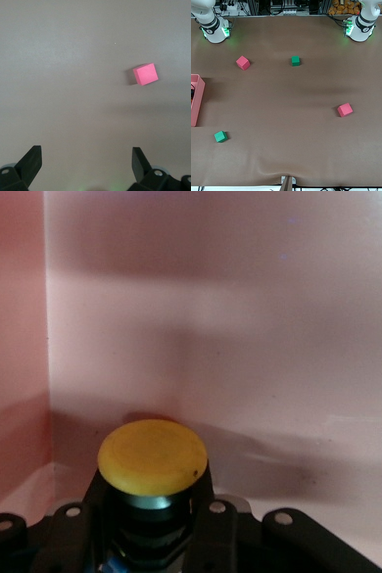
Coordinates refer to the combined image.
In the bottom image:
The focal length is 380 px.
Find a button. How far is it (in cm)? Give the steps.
Pixel: (153, 458)
Endpoints: (97, 457), (207, 457)
Size in the image = 207 - 97 = 110 px
Actual size ≈ 3.9 cm
Depth = focal length · actual size / size in the image = 380 · 3.9 / 110 = 13.5 cm
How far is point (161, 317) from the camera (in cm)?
13.8
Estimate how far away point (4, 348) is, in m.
0.138
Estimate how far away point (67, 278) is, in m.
0.144
